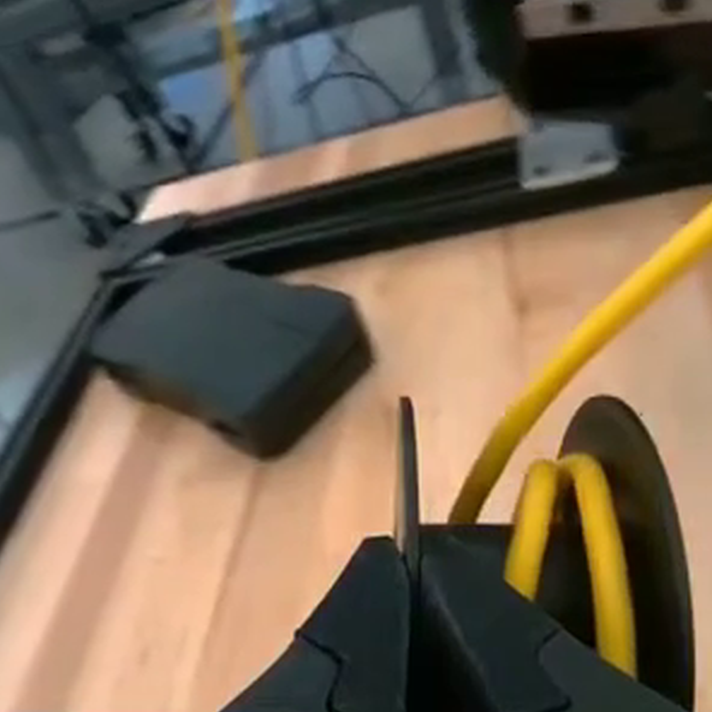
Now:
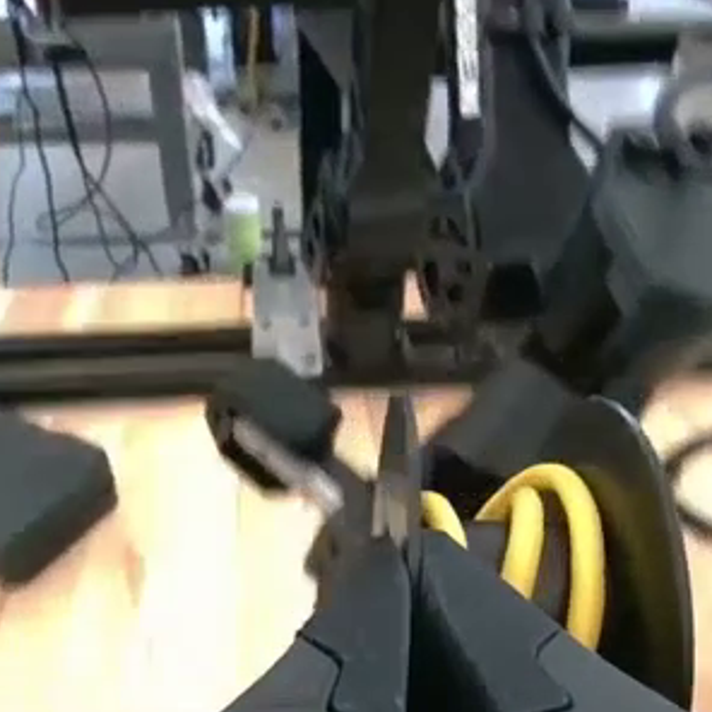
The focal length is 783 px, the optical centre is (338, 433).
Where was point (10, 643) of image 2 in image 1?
[269, 520]
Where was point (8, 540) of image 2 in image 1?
[254, 408]
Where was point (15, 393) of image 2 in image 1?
[266, 256]
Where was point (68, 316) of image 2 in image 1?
[317, 171]
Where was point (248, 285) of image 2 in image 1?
[513, 97]
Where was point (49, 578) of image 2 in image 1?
[308, 443]
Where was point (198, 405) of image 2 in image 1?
[460, 236]
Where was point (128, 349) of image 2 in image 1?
[379, 190]
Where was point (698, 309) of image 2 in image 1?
moved
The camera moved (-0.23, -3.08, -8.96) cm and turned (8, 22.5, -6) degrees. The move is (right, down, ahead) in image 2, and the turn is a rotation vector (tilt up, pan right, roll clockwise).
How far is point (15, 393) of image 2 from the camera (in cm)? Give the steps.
Same point in image 1: (266, 256)
Lens distortion: small
Without the rotation = (266, 256) rotated by (-8, -22.5, 6) degrees = (-52, 331)
Shift in x = -52 - 15 = -67 px
Pixels from centre = -52 - 338 = -390 px
Depth = (focal length · move right - pixels from centre · move ahead) / shift = (783 · (-0.23) - (-390) · (-8.96)) / (-67) = (-180.09 - 3494.4) / (-67) = -3674.49 / (-67) = 54.8 cm
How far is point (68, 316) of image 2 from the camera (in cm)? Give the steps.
Same point in image 1: (317, 171)
Lens distortion: small
Without the rotation = (317, 171) rotated by (-8, -22.5, 6) degrees = (21, 255)
Shift in y = 255 - 316 = -61 px
Pixels from centre = 255 - 433 = -178 px
Depth = (focal length · move down - pixels from centre · move ahead) / shift = (783 · (-3.08) - (-178) · (-8.96)) / (-61) = (-2411.64 - 1594.88) / (-61) = -4006.52 / (-61) = 65.7 cm
